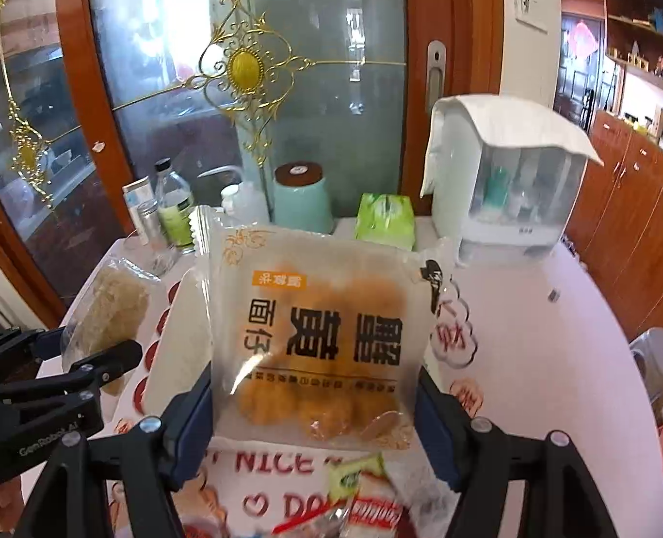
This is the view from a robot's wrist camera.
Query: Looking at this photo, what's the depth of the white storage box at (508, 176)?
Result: ~39.6 cm
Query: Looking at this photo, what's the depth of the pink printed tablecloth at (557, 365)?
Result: ~34.7 cm
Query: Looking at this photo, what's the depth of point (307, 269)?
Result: ~10.0 cm
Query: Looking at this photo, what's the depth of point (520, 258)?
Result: ~50.1 cm
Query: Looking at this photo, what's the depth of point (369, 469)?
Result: ~26.1 cm
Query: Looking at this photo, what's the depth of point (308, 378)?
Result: ~9.3 cm
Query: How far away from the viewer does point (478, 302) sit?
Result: ~44.7 cm
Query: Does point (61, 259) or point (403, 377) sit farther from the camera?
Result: Point (61, 259)
